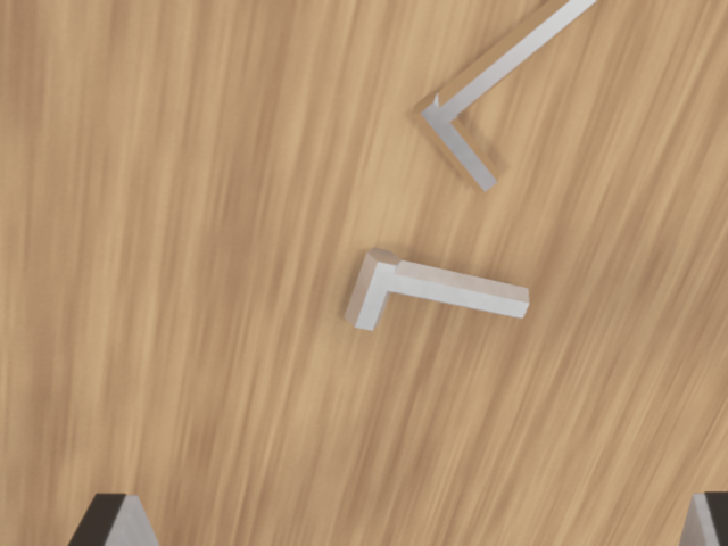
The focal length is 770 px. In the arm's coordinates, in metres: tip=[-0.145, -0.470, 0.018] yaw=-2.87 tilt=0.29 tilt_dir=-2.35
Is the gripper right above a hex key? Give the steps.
Hex key: at (425, 284)
Going straight down, the gripper lands at: (366, 321)
Gap right in the picture: about 0.015 m
Gap up in the picture: about 0.007 m
Picture right, in the arm's axes = (cos(yaw), sin(yaw)) = (cos(-2.87), sin(-2.87)) = (-0.963, -0.268)
Picture up, in the arm's axes = (-sin(yaw), cos(yaw)) = (0.268, -0.963)
Move = gap right * picture right + gap up * picture up = 0.015 * (-0.963, -0.268) + 0.007 * (0.268, -0.963) = (-0.013, -0.011) m
New position = tip + move = (-0.145, -0.470) + (-0.013, -0.011) = (-0.158, -0.481) m
Length of the move = sqrt((-0.013)^2 + (-0.011)^2) = 0.017 m
Lined up (within 0.02 m)? 0.017 < 0.02, so yes
